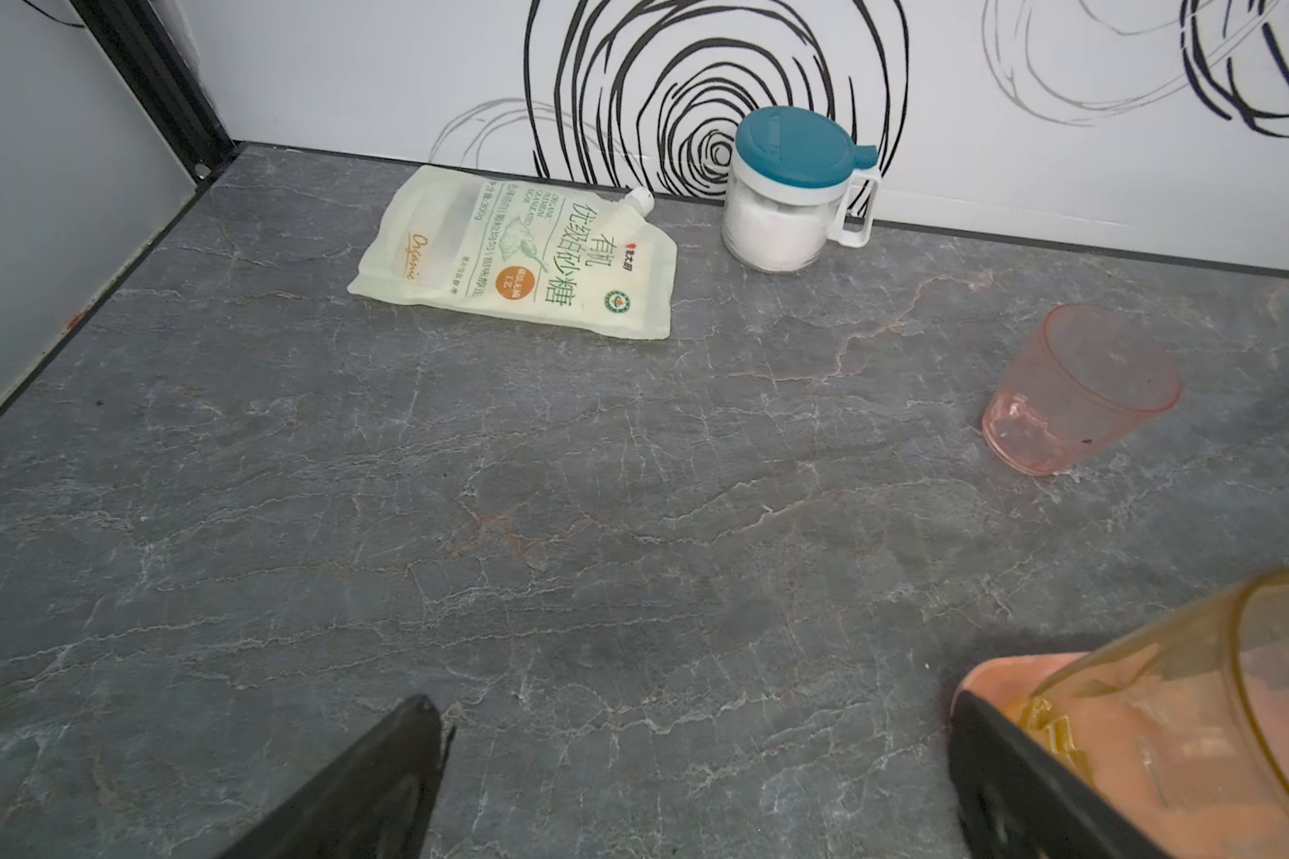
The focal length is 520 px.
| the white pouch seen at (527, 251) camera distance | 36 centimeters |
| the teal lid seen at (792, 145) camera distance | 35 centimeters |
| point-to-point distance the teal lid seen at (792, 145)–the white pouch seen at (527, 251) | 19 centimeters |
